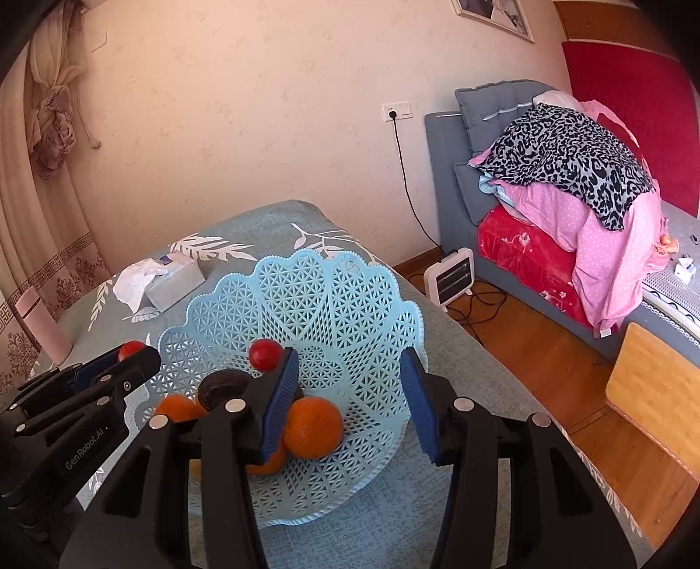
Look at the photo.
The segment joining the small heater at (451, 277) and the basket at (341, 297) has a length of 112cm.
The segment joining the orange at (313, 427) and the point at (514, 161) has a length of 134cm.
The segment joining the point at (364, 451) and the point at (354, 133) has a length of 126cm.
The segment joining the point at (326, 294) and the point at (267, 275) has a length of 6cm.
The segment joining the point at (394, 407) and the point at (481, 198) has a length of 131cm.
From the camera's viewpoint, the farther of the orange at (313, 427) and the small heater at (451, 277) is the small heater.
